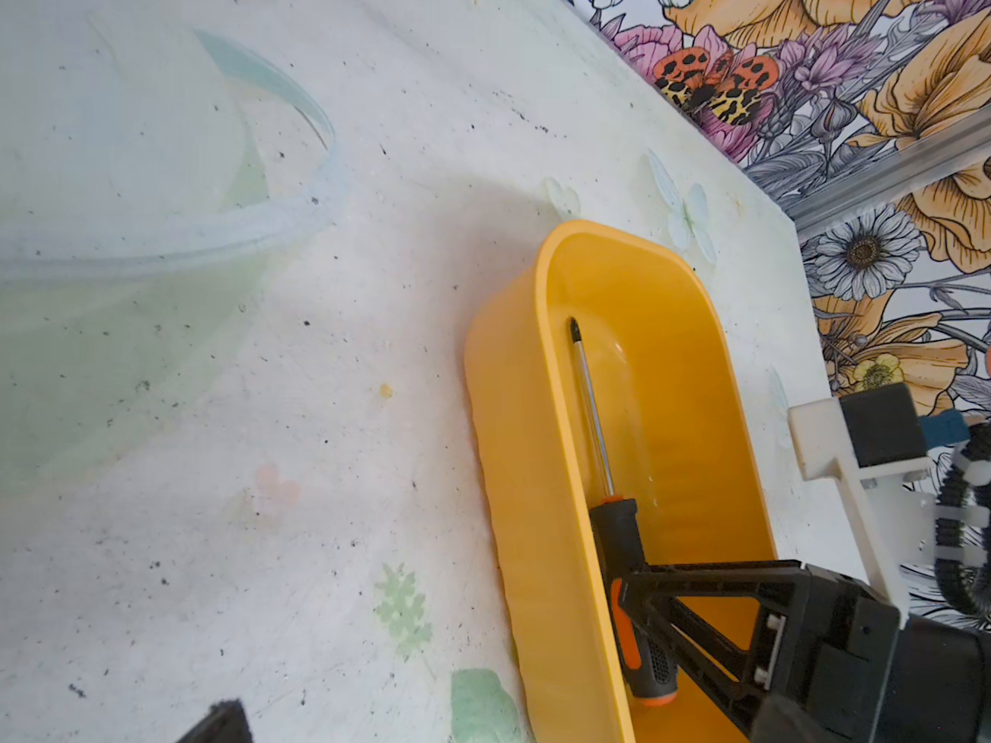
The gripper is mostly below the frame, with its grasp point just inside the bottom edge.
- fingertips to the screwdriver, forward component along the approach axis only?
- Approximately 17.1 cm.
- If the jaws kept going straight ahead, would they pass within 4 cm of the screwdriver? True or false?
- False
